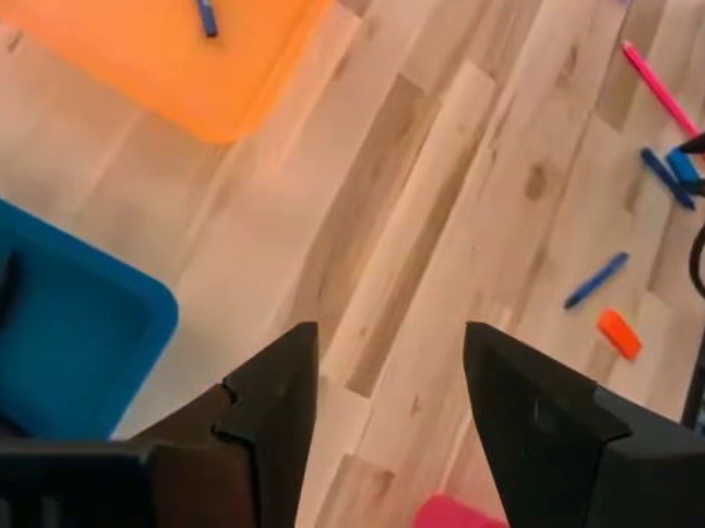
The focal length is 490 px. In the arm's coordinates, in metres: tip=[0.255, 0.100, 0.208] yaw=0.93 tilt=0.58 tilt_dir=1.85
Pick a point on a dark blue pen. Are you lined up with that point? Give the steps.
Dark blue pen: pixel (620, 258)
Spot straight below the gripper: (244, 325)
Error right in the image ~ 0.343 m
Error up in the image ~ 0.059 m
Image right, in the arm's axes = (cos(yaw), sin(yaw)) = (cos(0.93), sin(0.93)) = (0.598, 0.802)
Image up, in the arm's axes = (-sin(yaw), cos(yaw)) = (-0.802, 0.598)
Move = error right * image right + error up * image up = 0.343 * (0.598, 0.802) + 0.059 * (-0.802, 0.598) = (0.158, 0.310) m
Goal = tip + move = (0.255, 0.100) + (0.158, 0.310) = (0.413, 0.410) m
Distance to move = sqrt(0.158**2 + 0.310**2) = 0.348 m
Lined up (within 0.02 m)? 0.348 >= 0.02, so no
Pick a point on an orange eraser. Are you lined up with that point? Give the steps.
Orange eraser: pixel (614, 326)
Spot straight below the gripper: (244, 325)
Error right in the image ~ 0.332 m
Error up in the image ~ -0.003 m
Image right, in the arm's axes = (cos(yaw), sin(yaw)) = (cos(0.93), sin(0.93)) = (0.598, 0.802)
Image up, in the arm's axes = (-sin(yaw), cos(yaw)) = (-0.802, 0.598)
Move = error right * image right + error up * image up = 0.332 * (0.598, 0.802) + (-0.003) * (-0.802, 0.598) = (0.201, 0.264) m
Goal = tip + move = (0.255, 0.100) + (0.201, 0.264) = (0.456, 0.364) m
Distance to move = sqrt(0.201**2 + 0.264**2) = 0.332 m
Lined up (within 0.02 m)? 0.332 >= 0.02, so no
